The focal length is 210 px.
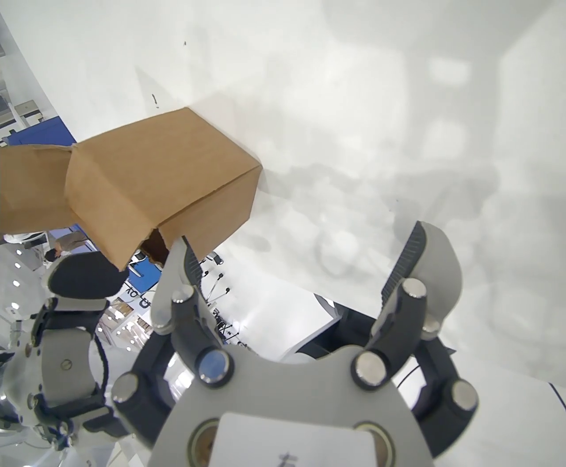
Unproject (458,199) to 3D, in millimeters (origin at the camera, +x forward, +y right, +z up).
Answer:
(92, 72, 11)

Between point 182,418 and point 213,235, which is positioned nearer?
point 182,418

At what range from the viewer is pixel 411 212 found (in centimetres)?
10.8

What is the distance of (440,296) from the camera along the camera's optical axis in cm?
7.7

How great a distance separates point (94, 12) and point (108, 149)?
0.503ft

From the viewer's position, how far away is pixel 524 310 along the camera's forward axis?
103 millimetres

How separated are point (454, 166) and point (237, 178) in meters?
0.11

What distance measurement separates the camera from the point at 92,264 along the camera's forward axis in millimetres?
165

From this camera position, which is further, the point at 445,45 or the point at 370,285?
the point at 370,285

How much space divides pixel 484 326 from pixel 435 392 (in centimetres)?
9.2

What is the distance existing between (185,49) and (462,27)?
144 millimetres

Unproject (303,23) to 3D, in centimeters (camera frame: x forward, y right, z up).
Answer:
(8.4, 0.5, 8.3)

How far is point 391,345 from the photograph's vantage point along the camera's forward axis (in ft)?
0.21

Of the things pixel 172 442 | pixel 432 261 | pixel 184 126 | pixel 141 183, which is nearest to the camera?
pixel 172 442

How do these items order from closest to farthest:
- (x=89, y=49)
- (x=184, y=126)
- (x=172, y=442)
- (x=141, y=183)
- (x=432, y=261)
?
(x=172, y=442) → (x=432, y=261) → (x=141, y=183) → (x=184, y=126) → (x=89, y=49)

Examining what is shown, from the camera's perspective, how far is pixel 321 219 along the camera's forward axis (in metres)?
0.15

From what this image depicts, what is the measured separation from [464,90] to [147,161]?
15.1cm

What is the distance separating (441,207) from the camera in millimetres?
98

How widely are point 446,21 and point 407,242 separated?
7.9cm

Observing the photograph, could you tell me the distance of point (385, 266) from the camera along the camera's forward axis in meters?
0.14

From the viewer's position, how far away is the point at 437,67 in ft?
0.23

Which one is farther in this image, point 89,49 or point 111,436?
point 89,49

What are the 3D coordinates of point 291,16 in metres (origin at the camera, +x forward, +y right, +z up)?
(0.084, 0.000, 0.087)
